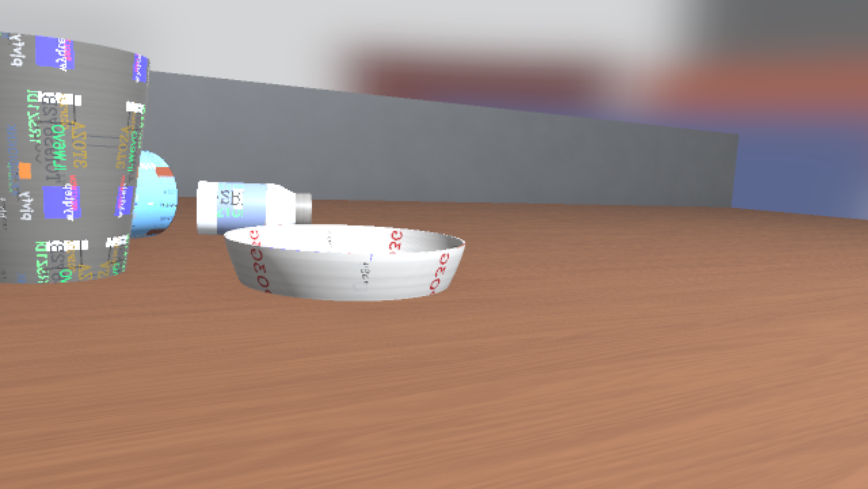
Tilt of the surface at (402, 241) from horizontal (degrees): 73
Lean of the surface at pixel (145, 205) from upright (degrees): 10
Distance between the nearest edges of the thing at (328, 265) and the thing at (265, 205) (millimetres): 117
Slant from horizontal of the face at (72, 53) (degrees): 85
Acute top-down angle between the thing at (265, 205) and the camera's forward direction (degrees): 75
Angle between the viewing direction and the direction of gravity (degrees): 83
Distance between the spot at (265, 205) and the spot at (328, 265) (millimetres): 245
